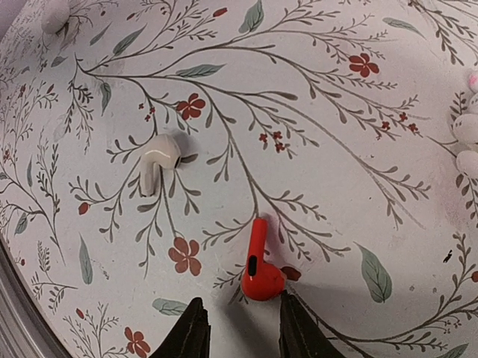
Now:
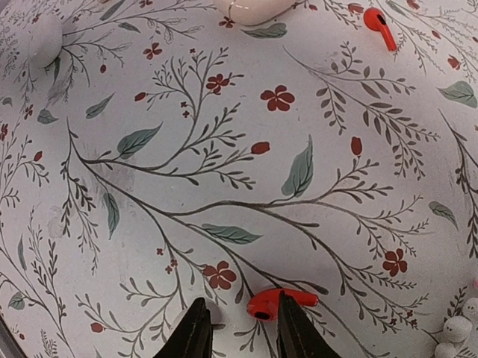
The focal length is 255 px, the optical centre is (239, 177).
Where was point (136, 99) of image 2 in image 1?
[127, 19]
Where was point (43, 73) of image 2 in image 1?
[55, 37]
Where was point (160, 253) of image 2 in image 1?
[141, 107]
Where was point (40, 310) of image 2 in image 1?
[39, 219]
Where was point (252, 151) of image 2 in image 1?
[214, 15]
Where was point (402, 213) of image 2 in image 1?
[356, 27]
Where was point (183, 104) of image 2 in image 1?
[162, 8]
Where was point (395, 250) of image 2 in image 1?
[359, 55]
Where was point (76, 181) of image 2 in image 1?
[79, 88]
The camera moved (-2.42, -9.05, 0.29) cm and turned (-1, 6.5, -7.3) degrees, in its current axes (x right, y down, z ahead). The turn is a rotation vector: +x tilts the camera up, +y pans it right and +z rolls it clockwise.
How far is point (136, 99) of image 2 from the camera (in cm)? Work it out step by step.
In image 1: (127, 19)
Lens distortion: too large to triangulate
Estimated depth ≈ 14.6 cm
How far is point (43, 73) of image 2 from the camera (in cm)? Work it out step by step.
In image 1: (55, 37)
Lens distortion: too large to triangulate
Estimated depth ≈ 17.4 cm
